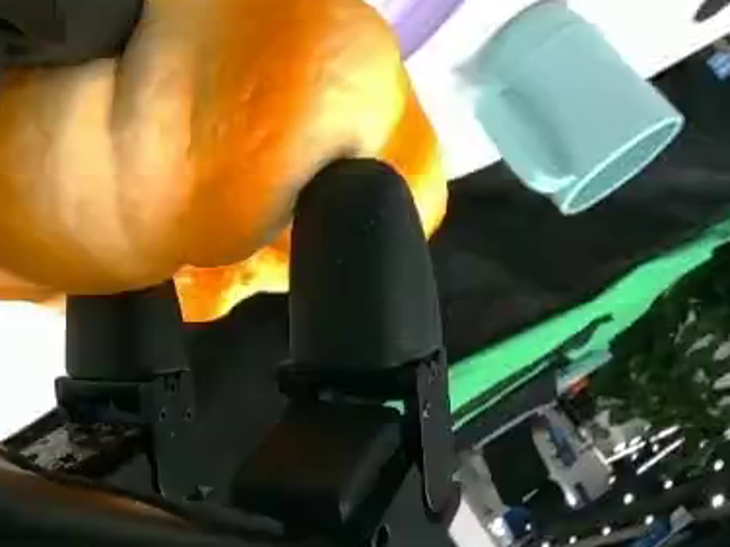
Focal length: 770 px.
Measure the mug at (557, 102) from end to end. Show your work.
True span ≈ 11.1 cm
Opposite edges: (492, 37), (632, 177)
Span in the image = √((632 - 492)² + (177 - 37)²) = 198 px
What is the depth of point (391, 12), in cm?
31.0
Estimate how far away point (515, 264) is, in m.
0.91
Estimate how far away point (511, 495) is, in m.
3.33
